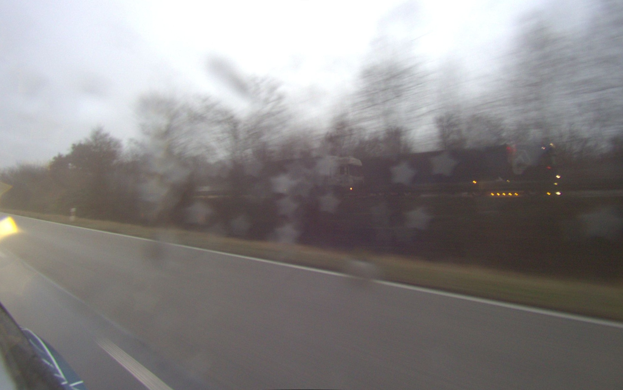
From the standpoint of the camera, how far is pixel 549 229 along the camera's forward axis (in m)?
7.82

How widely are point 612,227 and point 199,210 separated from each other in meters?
15.7

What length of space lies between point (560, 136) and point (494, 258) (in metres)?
4.55

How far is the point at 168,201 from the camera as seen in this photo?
18.9m

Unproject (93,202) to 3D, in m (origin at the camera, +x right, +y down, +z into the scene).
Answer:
(-17.74, 0.70, 26.91)

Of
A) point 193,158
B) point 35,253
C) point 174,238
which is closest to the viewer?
point 35,253

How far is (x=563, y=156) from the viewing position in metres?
7.73

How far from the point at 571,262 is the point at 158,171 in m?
21.2

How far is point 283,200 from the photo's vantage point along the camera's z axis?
605 inches

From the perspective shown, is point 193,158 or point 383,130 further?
point 193,158

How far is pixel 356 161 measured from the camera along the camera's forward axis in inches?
467

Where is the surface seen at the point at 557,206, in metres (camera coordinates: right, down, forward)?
(6.09, 0.29, 7.85)

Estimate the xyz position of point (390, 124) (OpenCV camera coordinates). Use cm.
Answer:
(274, -222, 1064)

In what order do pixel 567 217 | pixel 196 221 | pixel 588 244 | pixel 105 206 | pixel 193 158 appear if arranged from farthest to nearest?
pixel 105 206
pixel 193 158
pixel 196 221
pixel 567 217
pixel 588 244

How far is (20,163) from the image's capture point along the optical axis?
5918cm

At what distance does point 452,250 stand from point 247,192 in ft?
30.9

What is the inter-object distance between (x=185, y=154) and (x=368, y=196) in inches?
578

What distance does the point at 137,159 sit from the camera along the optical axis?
1250 inches

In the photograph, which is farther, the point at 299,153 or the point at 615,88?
the point at 299,153

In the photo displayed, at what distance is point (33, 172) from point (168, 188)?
53953 mm

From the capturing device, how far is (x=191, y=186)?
18.1 m

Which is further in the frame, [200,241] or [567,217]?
[200,241]

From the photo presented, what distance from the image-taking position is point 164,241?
36.5 feet
